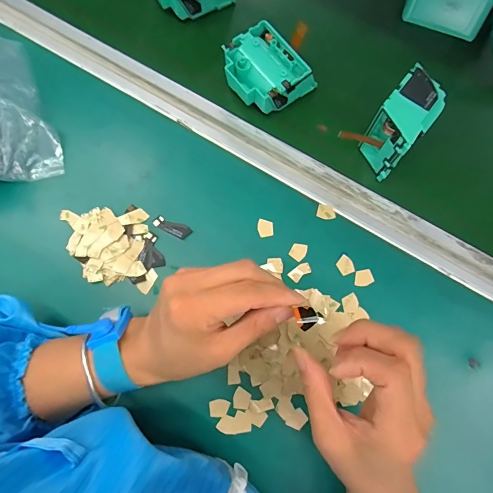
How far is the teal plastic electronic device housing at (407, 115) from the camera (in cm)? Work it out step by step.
Edges: (435, 81), (368, 164)
Physical size ≈ 9.8 cm
Size in the image = √((435 - 368)² + (164 - 81)²) = 107 px
Focal length ≈ 370 px
Distance from the camera = focal length · physical size / size in the image = 370 · 9.8 / 107 = 33.9 cm
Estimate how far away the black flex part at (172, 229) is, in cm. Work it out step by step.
Edges: (155, 218), (189, 235)
Physical size ≈ 3.6 cm
Size in the image = √((189 - 155)² + (235 - 218)²) = 38 px
Distance from the camera = focal length · physical size / size in the image = 370 · 3.6 / 38 = 35.1 cm
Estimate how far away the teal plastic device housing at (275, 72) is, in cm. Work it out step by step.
Edges: (240, 33), (288, 105)
Physical size ≈ 8.7 cm
Size in the image = √((288 - 240)² + (105 - 33)²) = 87 px
Distance from the camera = focal length · physical size / size in the image = 370 · 8.7 / 87 = 37.0 cm
